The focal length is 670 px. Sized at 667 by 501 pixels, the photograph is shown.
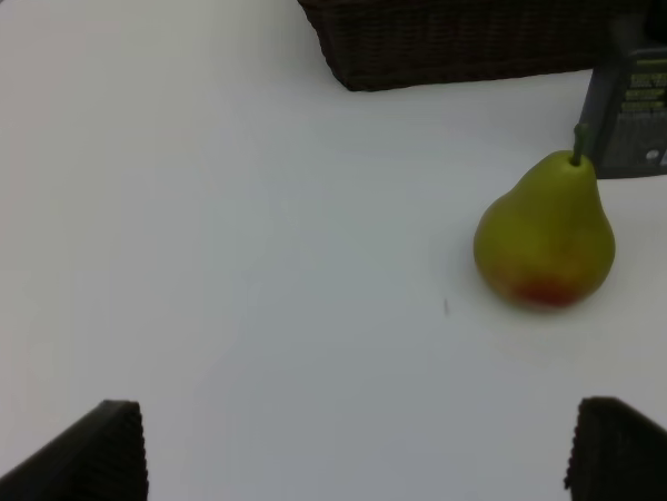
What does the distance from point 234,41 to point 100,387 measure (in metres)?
0.30

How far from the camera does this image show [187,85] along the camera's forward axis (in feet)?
1.63

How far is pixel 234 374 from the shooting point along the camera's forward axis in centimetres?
35.0

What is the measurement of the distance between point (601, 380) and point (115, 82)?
0.38 meters

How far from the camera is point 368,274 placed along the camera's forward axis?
0.39 metres

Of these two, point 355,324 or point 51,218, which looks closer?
point 355,324

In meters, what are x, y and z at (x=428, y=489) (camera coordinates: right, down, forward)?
(0.044, 0.110, 0.313)

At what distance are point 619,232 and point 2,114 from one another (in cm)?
41.8

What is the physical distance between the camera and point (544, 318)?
0.36 meters

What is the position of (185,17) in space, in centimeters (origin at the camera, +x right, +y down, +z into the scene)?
(-12.0, -18.8, 55.1)

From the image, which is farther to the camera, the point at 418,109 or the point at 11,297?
the point at 418,109

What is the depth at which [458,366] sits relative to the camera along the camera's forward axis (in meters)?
0.35

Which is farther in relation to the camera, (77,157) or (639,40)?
(77,157)

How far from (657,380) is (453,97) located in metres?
0.23

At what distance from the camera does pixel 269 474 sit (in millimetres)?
319

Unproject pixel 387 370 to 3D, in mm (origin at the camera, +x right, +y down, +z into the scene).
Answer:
(28, 62, 349)

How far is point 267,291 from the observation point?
381 millimetres

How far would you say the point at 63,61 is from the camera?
51.9 cm

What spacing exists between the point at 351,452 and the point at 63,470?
0.824 ft

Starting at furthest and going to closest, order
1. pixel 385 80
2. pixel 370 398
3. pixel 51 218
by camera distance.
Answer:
1. pixel 385 80
2. pixel 51 218
3. pixel 370 398

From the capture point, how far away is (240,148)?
0.45 meters

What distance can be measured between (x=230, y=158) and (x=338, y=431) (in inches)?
7.94

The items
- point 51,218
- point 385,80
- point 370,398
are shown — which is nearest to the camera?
point 370,398
